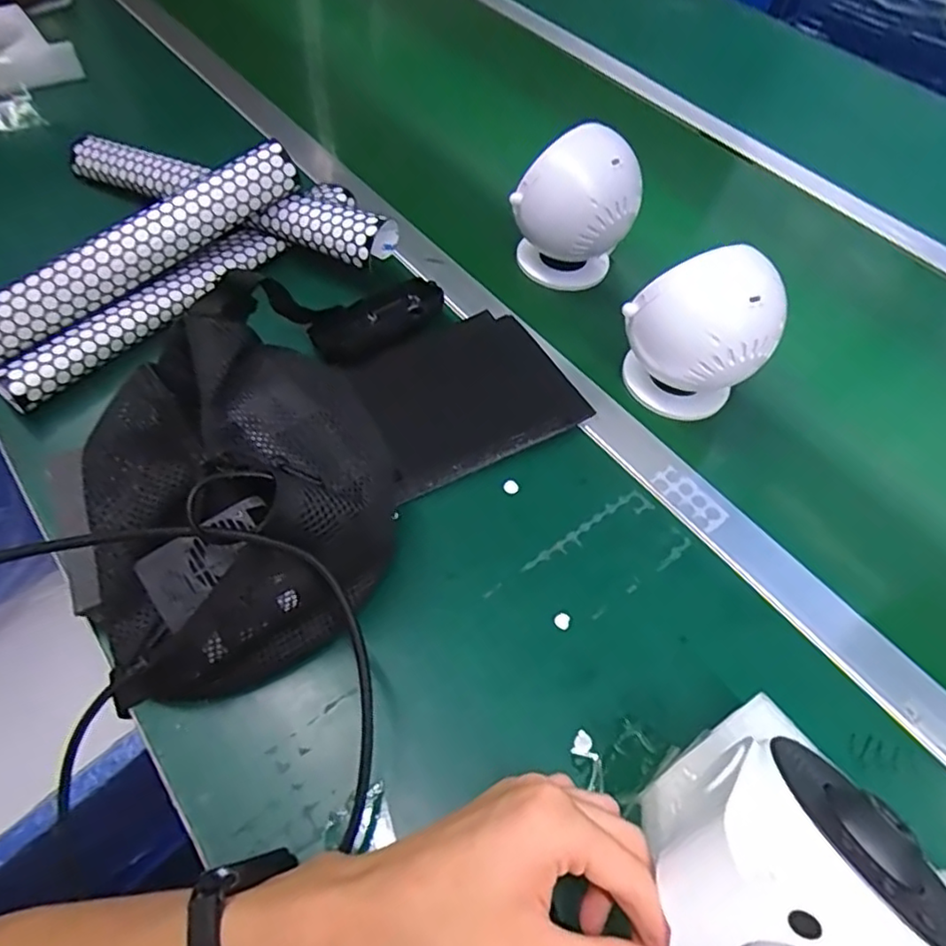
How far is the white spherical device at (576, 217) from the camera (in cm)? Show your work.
Edges: (582, 123), (582, 290)
Physical size ~ 14.7 cm
Apparent size = 290 - 123 = 167 px
Focal length ~ 640 px
Distance = focal length * physical size / apparent size = 640 * 14.7 / 167 = 56.3 cm
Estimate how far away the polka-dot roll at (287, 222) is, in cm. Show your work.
Edges: (80, 139), (397, 243)
Physical size ~ 29.9 cm
Apparent size = sqrt((397 - 80)**2 + (243 - 139)**2) = 334 px
Distance = focal length * physical size / apparent size = 640 * 29.9 / 334 = 57.3 cm
